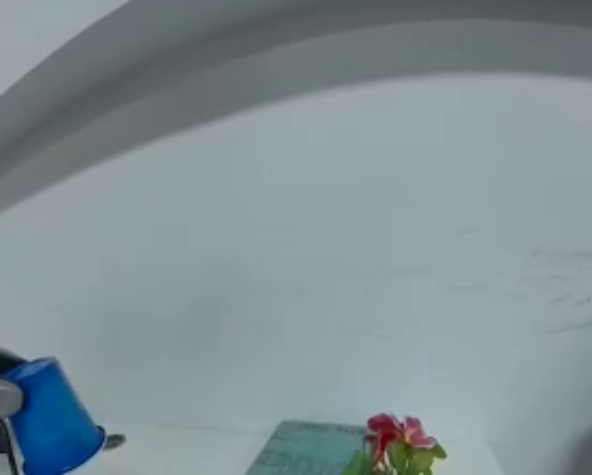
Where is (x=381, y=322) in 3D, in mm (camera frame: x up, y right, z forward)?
(-124, 134, 493)

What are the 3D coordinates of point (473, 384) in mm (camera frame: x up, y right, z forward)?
(-208, 288, 458)

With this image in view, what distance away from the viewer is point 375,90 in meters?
0.509

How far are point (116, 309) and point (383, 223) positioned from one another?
52.9 cm

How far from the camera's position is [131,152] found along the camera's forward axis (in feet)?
1.941

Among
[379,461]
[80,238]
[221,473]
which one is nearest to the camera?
[379,461]

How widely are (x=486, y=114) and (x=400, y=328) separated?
1.123ft

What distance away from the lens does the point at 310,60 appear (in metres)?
0.528

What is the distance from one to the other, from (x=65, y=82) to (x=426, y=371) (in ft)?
2.677

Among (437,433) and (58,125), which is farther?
(58,125)

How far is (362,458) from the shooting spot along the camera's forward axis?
30.3cm

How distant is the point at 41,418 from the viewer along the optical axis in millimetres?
148

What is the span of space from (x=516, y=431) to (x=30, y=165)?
1138 millimetres

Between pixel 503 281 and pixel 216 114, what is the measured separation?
0.514 m

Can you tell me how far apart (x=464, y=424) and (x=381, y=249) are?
31.5 centimetres

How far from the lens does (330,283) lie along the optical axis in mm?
511

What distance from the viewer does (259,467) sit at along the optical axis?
0.375 meters

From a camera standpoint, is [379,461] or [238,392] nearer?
[379,461]

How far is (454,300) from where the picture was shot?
474 mm

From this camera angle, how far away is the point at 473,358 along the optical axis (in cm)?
46.1

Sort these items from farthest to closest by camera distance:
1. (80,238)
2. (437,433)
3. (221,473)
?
(80,238) > (437,433) > (221,473)

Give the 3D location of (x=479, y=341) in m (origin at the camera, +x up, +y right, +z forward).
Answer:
(-0.139, 0.285, 0.461)

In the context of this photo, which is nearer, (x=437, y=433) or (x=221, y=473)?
(x=221, y=473)
